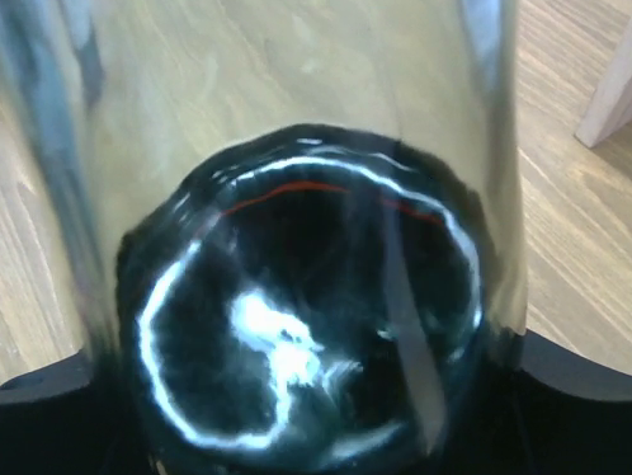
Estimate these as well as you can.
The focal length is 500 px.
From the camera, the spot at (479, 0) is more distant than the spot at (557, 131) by 6.3 cm.
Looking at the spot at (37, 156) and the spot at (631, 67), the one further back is the spot at (37, 156).
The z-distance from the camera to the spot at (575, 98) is 31.3 cm.
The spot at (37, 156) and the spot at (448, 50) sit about 30.0 cm from each other.
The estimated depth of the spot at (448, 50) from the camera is 34.7 cm.
